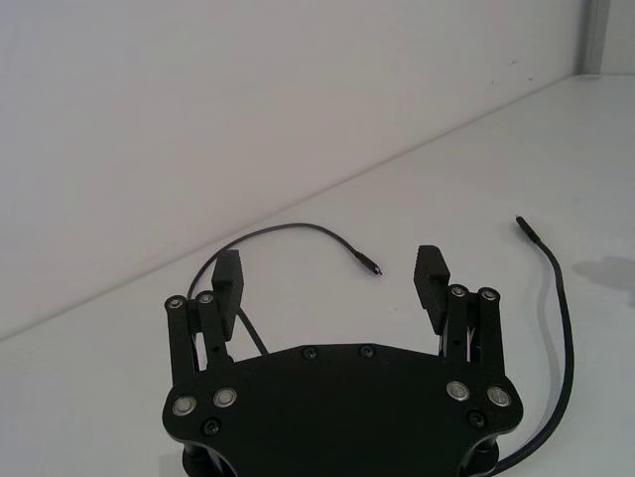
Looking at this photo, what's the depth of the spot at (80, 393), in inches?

14.6 in.

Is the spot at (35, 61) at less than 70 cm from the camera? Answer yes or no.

Yes.

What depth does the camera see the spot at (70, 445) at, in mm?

325 mm.

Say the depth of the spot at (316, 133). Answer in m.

0.557 m.

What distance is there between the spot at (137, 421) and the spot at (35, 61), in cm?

34.4 cm.

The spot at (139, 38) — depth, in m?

0.404 m.

